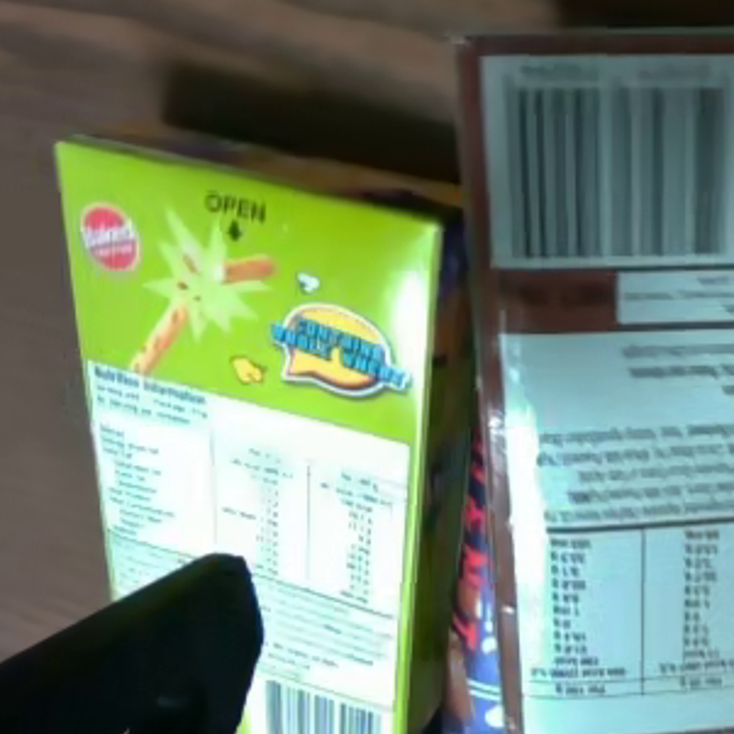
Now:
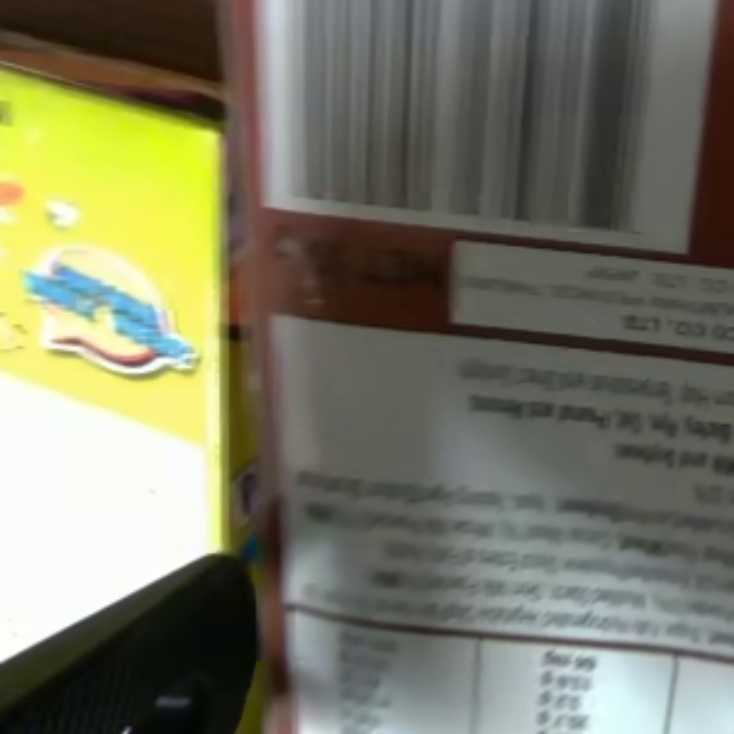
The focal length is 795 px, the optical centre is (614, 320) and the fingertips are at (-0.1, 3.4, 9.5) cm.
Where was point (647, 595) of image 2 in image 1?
out of view
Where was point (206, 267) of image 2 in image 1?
[422, 315]
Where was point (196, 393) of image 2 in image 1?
[407, 407]
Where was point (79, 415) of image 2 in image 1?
[309, 429]
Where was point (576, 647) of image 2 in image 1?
[706, 524]
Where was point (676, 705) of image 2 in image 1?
out of view
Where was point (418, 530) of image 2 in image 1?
[601, 461]
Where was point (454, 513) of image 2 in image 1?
[624, 446]
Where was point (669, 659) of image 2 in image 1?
out of view
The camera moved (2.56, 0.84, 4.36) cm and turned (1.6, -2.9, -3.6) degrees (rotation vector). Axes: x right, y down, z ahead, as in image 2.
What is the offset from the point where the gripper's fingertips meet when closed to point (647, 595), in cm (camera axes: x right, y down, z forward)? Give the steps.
Match in image 1: out of view, so can't triangulate
Estimated depth ≈ 7.8 cm
Right of the camera = (x − centre x) × depth / focal length = (647 − 614) × 7.8 / 795 = 0.3 cm
Down from the camera = (y − centre y) × depth / focal length = (595 − 320) × 7.8 / 795 = 2.7 cm
Offset = (right, down, depth) − fingertips = (0.3, 2.7, 7.8) − (-0.1, 3.4, 9.5) = (0.4, -0.7, -1.7) cm
Between the fingers? maybe
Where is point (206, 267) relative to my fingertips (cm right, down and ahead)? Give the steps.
Match in image 1: (422, 315)
Lens distortion: small
With the camera's turn undone = (422, 315) rotated by (-1.6, 2.9, 3.6) degrees = (464, 326)
Disparity in x = 464 − 206 = 258 px
Pixels from centre = 464 − 614 = -150 px
Depth = (focal length × move right − pixels from centre × move ahead) / disparity = (795 × 2.56 − (-150) × 4.36) / 258 = (2035.2 − (-654)) / 258 = 2689.2 / 258 = 10.4 cm
Right of the camera = (x − centre x) × depth / focal length = (206 − 614) × 10.4 / 795 = -5.3 cm
Down from the camera = (y − centre y) × depth / focal length = (267 − 320) × 10.4 / 795 = -0.7 cm
Offset = (right, down, depth) − fingertips = (-5.3, -0.7, 10.4) − (-0.1, 3.4, 9.5) = (-5.2, -4.1, 0.9) cm
Between the fingers? no
